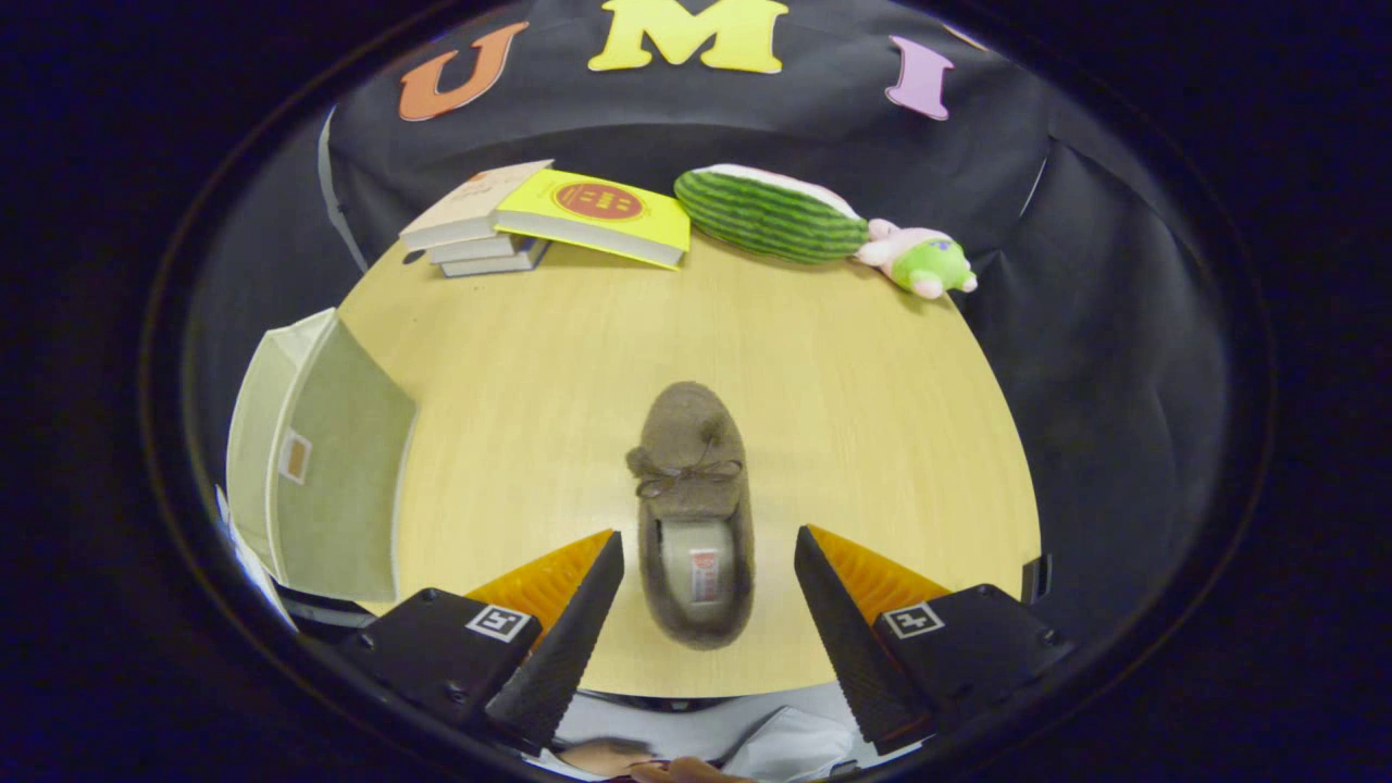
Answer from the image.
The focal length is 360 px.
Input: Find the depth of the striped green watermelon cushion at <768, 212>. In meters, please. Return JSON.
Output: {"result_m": 0.404}
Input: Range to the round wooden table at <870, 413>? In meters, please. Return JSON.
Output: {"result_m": 0.361}
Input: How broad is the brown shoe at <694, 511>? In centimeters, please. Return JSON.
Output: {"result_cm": 7.4}
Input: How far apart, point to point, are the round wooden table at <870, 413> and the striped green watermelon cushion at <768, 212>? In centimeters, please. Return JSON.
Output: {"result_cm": 32.2}
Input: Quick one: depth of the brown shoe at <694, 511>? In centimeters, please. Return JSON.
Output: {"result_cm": 21.0}
